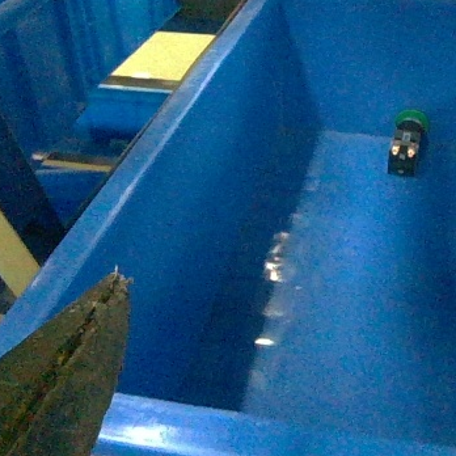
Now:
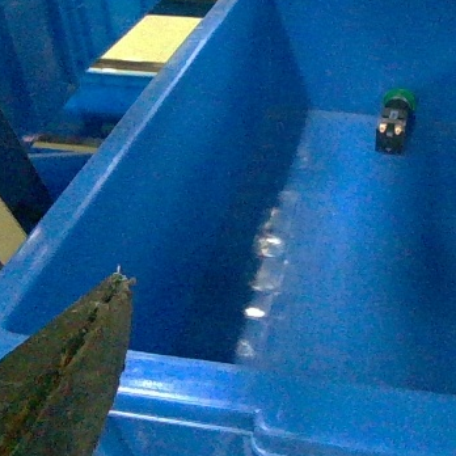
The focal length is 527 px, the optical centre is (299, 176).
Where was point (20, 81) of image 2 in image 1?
[30, 100]
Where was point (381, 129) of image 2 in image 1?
[394, 151]
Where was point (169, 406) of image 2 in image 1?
out of view
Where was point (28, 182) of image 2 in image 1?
[35, 202]
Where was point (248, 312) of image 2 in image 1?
[258, 341]
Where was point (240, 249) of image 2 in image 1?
[250, 274]
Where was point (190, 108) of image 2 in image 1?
[202, 131]
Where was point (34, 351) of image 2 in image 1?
on the gripper
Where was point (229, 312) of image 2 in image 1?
[239, 341]
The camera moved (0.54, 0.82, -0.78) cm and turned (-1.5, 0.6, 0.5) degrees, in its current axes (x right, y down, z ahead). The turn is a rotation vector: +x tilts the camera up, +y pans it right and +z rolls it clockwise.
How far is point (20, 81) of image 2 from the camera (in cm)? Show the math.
Match in image 1: (30, 100)
Lens distortion: small
Corrected for the turn = (30, 100) rotated by (1.5, -0.6, -0.5) degrees = (21, 88)
Shift in y = 88 - 81 = 7 px, too small to triangulate
Depth by eye ≈ 54.5 cm
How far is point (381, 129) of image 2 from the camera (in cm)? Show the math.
Match in image 1: (394, 151)
Lens distortion: small
Corrected for the turn = (394, 151) rotated by (1.5, -0.6, -0.5) degrees = (388, 136)
Shift in x = 388 - 381 = 7 px, too small to triangulate
Depth by eye ≈ 56.6 cm
